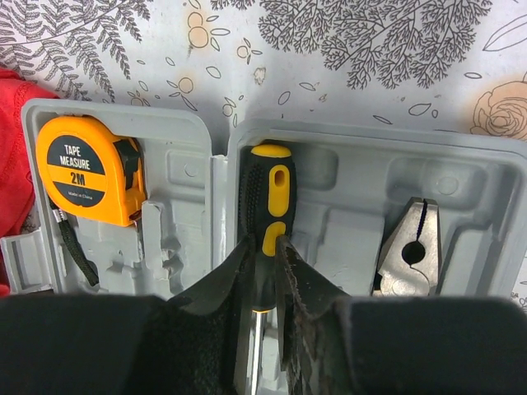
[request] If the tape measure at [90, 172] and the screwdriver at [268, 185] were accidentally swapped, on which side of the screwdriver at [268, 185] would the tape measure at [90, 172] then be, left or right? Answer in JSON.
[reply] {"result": "right"}
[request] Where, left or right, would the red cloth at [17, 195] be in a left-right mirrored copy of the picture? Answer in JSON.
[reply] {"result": "right"}
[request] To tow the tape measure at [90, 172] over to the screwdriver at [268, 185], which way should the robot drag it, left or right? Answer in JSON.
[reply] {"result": "right"}
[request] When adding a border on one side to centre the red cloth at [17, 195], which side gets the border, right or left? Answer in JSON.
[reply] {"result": "left"}
